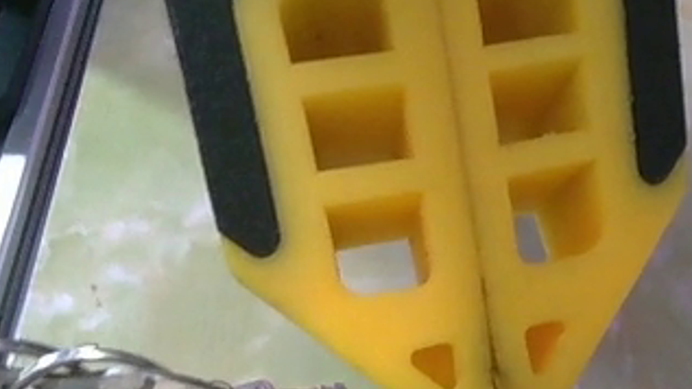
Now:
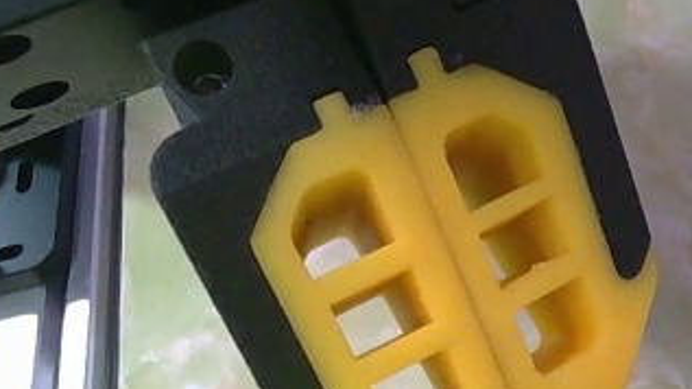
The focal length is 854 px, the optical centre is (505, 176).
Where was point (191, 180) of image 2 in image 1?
moved
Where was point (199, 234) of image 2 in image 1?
moved
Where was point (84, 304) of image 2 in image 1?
[19, 160]
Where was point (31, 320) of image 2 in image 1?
out of view
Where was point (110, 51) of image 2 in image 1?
moved
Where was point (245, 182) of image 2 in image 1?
moved
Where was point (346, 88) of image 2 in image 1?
moved
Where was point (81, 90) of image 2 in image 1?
moved
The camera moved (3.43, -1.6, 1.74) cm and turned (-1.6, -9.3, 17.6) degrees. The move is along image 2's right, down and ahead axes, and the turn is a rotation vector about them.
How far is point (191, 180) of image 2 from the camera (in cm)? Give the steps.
Same point in image 1: it moved, so can't triangulate
Depth by eye ≈ 8.9 cm
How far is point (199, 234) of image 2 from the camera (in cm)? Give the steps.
Same point in image 1: it moved, so can't triangulate
Depth by eye ≈ 9.0 cm
